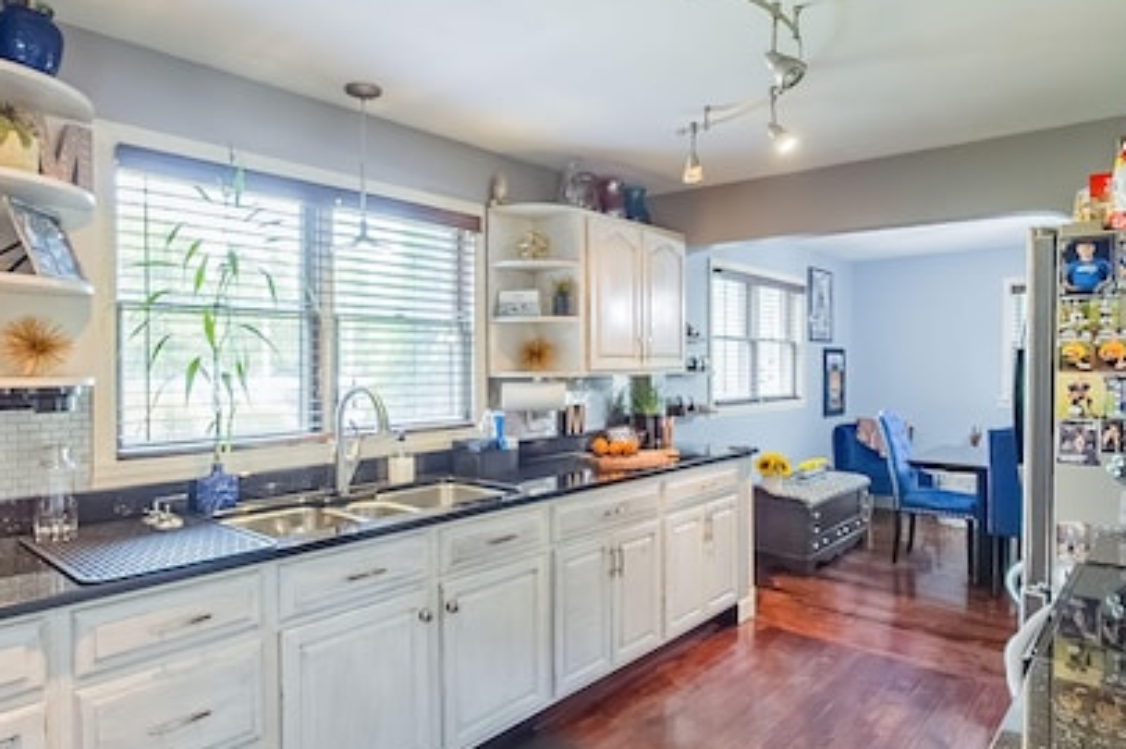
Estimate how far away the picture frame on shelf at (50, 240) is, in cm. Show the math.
Edges: (8, 200), (82, 279)
Physical size ≈ 29.0 cm
Apparent size = √((82 − 8)² + (279 − 200)²) = 108 px
Focal length ≈ 750 px
Depth = focal length × physical size / apparent size = 750 × 29.0 / 108 = 201.4 cm
